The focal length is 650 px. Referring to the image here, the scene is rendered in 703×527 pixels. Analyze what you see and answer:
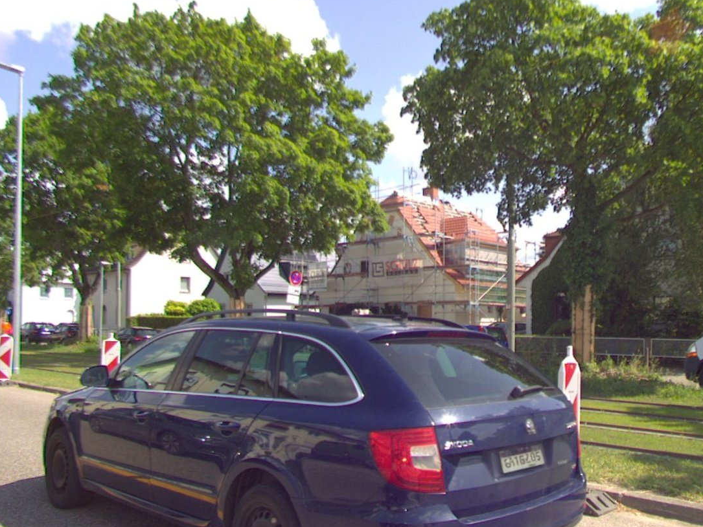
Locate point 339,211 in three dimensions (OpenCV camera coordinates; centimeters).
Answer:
(-49, -238, 3143)

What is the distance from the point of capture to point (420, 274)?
37898 millimetres

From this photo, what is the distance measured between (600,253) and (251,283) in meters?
15.8

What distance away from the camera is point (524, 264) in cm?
4019

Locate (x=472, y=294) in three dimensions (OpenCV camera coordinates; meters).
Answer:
(7.23, 1.82, 38.04)

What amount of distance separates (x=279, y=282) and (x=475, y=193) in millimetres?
35759

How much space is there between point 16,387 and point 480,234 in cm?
2923

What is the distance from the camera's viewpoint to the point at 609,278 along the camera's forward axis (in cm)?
1611

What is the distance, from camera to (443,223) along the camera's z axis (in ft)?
123

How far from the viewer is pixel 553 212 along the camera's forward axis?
837 inches

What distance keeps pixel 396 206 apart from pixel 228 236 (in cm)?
1607

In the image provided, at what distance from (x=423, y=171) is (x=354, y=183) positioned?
1092 cm

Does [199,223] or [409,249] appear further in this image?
[409,249]

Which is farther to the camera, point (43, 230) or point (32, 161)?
point (43, 230)

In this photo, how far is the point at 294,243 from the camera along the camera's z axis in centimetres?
3081

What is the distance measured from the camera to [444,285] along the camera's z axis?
3757 centimetres

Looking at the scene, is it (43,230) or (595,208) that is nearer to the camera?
(595,208)

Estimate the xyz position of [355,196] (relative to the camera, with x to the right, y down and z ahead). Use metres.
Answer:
(0.23, -2.56, 26.13)

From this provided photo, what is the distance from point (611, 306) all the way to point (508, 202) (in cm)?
670

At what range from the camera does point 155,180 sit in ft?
86.4

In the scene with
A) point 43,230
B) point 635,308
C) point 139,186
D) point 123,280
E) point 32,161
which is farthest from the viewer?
point 123,280

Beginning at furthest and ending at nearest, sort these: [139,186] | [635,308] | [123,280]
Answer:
[123,280], [139,186], [635,308]

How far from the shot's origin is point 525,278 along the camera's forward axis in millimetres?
33334
